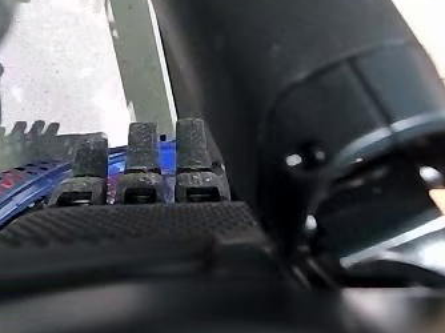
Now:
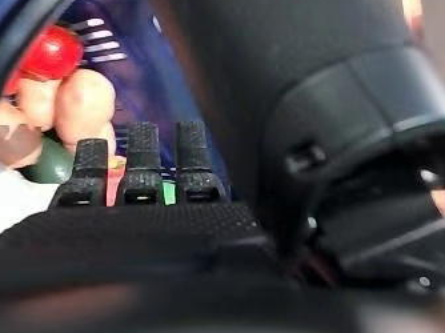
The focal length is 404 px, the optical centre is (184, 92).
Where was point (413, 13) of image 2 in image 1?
hidden
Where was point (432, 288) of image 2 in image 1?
on the gripper
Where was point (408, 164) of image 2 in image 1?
on the gripper
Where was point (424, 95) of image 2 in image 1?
on the gripper
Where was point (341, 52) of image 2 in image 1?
on the gripper
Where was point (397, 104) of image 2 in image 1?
on the gripper
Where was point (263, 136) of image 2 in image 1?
on the gripper
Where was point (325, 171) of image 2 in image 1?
on the gripper
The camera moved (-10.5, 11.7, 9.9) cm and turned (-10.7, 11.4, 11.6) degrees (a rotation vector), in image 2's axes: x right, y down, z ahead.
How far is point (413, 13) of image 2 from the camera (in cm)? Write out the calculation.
In image 1: hidden, so can't triangulate
Depth ~ 31.2 cm
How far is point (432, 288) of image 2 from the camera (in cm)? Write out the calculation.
In image 1: it moves with the camera, so can't triangulate
Depth ~ 5.6 cm
